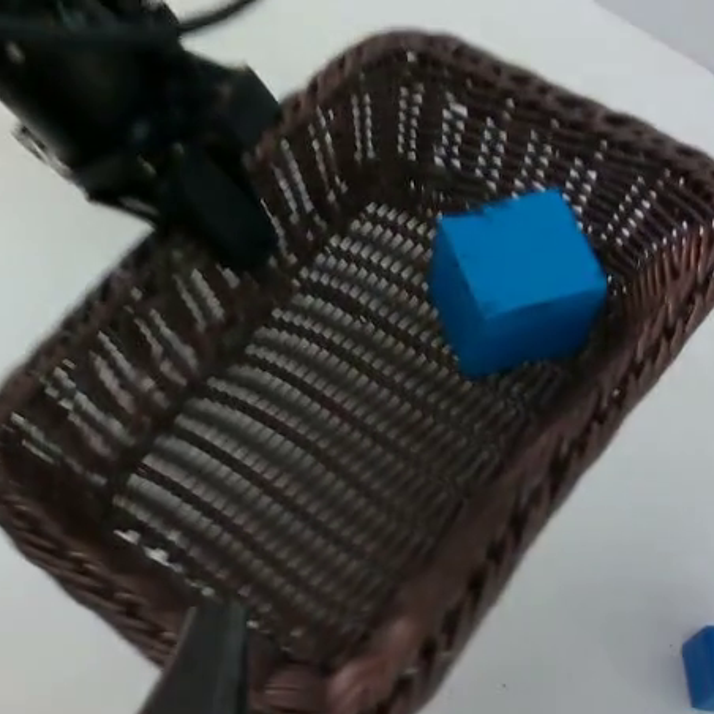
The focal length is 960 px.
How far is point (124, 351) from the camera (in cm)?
45.2
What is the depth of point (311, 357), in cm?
50.6
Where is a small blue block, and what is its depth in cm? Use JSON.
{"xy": [710, 665], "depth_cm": 41.0}
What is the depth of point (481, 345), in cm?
45.2
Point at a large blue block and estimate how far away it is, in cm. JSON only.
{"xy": [515, 283], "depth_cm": 43.1}
